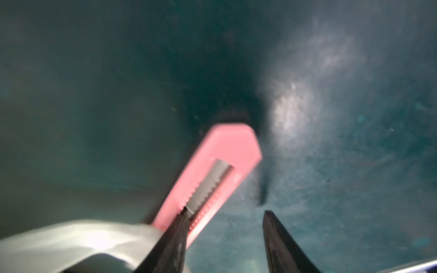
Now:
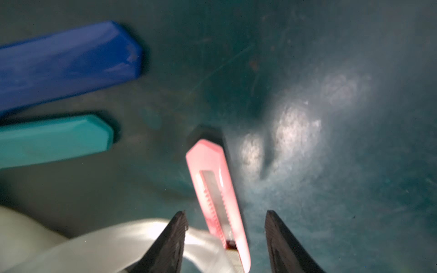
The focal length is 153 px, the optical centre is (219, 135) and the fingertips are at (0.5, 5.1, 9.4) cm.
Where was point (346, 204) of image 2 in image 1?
[314, 163]
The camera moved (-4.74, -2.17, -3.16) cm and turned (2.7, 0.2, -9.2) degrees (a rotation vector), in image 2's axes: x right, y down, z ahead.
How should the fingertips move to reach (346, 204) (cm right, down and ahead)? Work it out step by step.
In image 1: (314, 163)
Lens distortion: small
Without the rotation = (314, 163) rotated by (-2.7, -0.2, 9.2) degrees = (308, 185)
Parallax in x = 308 - 346 = -38 px
Pixels from centre = 308 - 219 = 89 px
Depth = (focal length * move right - pixels from centre * move ahead) / parallax = (153 * (-4.74) - 89 * (-3.16)) / (-38) = (-725.22 - (-281.24)) / (-38) = -443.98 / (-38) = 11.7 cm
Right of the camera: about 9.8 cm
Down from the camera: about 4.9 cm
Offset = (right, down, depth) - fingertips = (9.8, 4.9, 11.7) - (0.5, 5.1, 9.4) = (9.3, -0.2, 2.3) cm
If I closed now, would that point be between the fingertips? no
